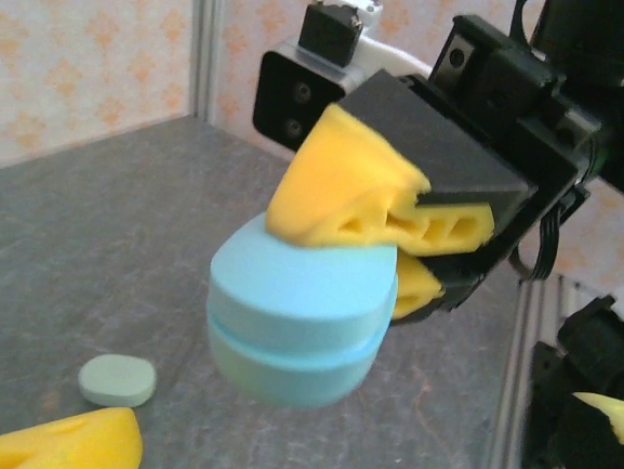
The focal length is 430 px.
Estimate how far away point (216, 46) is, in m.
0.808
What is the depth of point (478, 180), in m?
0.108
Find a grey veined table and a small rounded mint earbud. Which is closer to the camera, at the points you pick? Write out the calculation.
Grey veined table: pixel (109, 217), depth ≈ 55.2 cm
Small rounded mint earbud: pixel (117, 379), depth ≈ 35.7 cm
Depths: 35.7 < 55.2
Answer: small rounded mint earbud
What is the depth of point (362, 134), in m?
0.103
